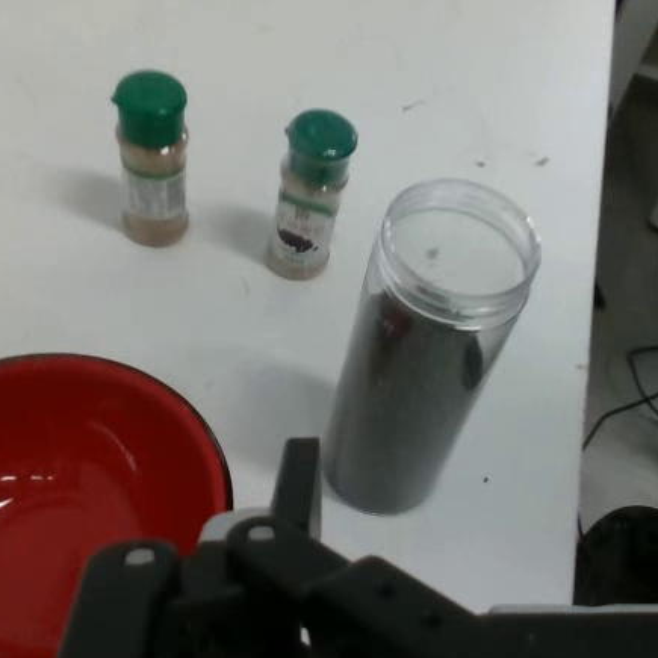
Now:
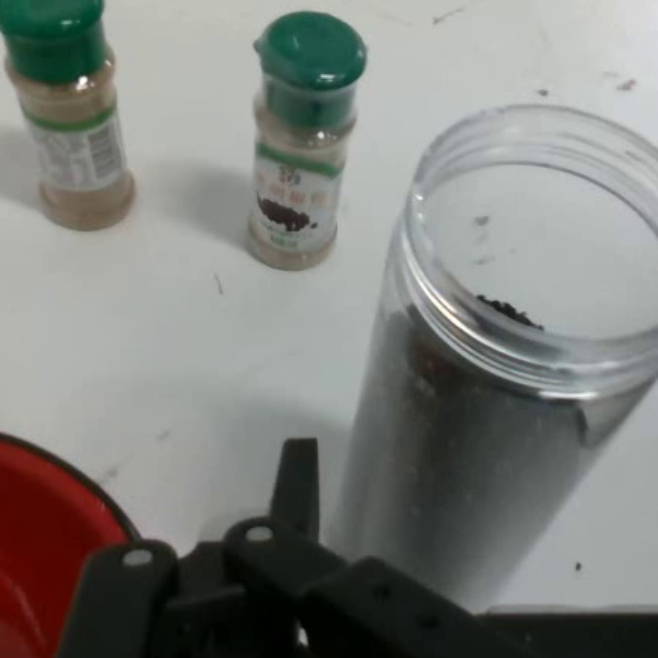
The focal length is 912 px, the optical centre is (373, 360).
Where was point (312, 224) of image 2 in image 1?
[314, 247]
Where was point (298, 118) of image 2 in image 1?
[310, 177]
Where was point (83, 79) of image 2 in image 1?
[167, 147]
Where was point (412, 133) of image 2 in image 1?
[385, 189]
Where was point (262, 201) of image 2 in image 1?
[280, 231]
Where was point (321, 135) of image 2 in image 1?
[324, 189]
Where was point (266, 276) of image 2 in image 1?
[280, 284]
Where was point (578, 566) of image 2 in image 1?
[485, 479]
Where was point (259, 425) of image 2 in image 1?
[274, 383]
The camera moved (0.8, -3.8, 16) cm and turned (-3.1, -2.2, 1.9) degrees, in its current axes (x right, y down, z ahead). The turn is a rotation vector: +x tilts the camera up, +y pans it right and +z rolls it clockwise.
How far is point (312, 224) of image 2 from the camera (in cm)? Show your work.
Same point in image 1: (314, 247)
Lens distortion: small
Corrected for the turn = (314, 247) rotated by (3.1, 2.2, -1.9) degrees = (344, 198)
Disparity in x = 344 - 312 = 32 px
Pixels from centre = 344 - 373 = -29 px
Depth = (focal length * move right - pixels from centre * move ahead) / disparity = (912 * 0.8 - (-29) * 16) / 32 = (729.6 - (-464)) / 32 = 1193.6 / 32 = 37.3 cm
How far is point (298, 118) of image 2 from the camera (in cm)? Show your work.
Same point in image 1: (310, 177)
Lens distortion: small
Corrected for the turn = (310, 177) rotated by (3.1, 2.2, -1.9) degrees = (338, 127)
Disparity in x = 338 - 298 = 40 px
Pixels from centre = 338 - 373 = -35 px
Depth = (focal length * move right - pixels from centre * move ahead) / disparity = (912 * 0.8 - (-35) * 16) / 40 = (729.6 - (-560)) / 40 = 1289.6 / 40 = 32.2 cm
